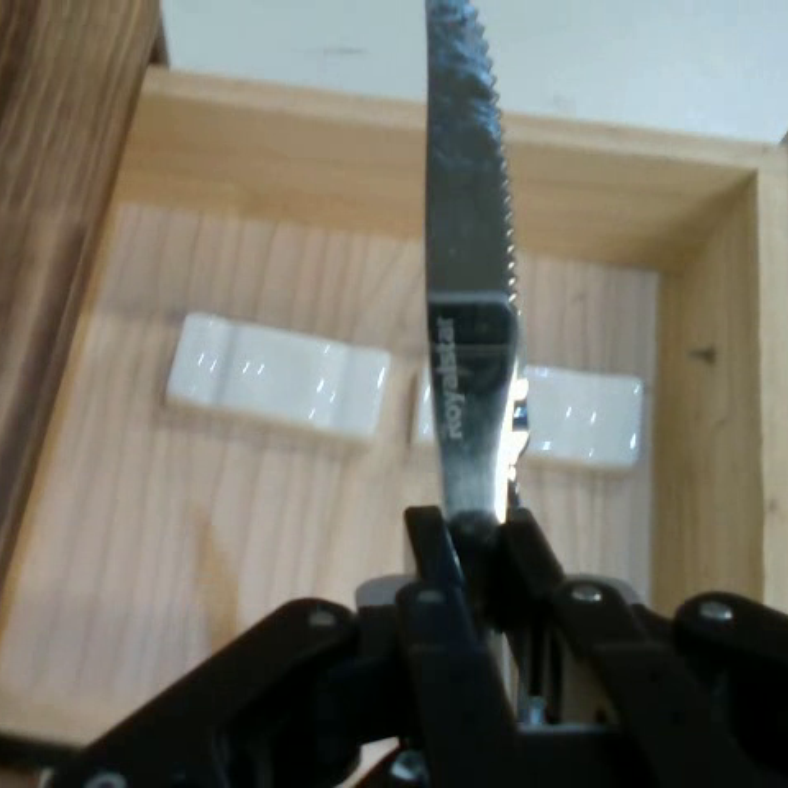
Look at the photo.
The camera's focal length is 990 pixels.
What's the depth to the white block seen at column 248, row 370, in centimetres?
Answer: Depth: 48.1 centimetres.
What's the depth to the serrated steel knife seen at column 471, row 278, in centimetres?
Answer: Depth: 16.4 centimetres.
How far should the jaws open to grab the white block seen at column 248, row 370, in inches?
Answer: Somewhere near 1.8 inches.
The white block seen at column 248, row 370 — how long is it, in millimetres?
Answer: I'd guess 102 millimetres.
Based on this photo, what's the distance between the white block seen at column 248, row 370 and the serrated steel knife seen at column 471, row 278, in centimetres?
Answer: Best guess: 32.2 centimetres.
